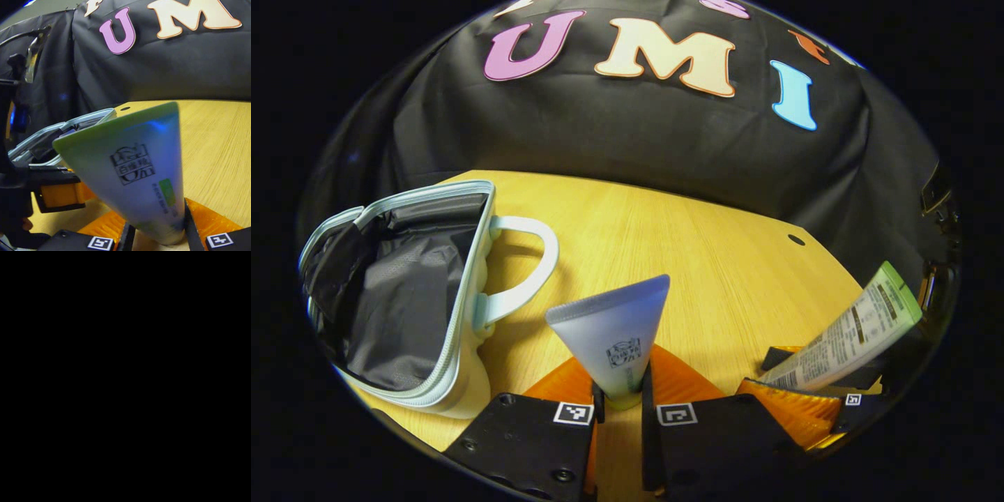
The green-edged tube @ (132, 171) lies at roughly 2.2 inches from the camera.
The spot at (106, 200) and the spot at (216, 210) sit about 5.8 inches from each other.
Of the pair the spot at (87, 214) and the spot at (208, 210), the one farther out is the spot at (87, 214).
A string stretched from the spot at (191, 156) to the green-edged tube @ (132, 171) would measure 8.8 inches.
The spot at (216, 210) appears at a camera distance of 4.6 inches.
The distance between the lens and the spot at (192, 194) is 6.3 inches.
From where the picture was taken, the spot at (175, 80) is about 23.3 inches away.
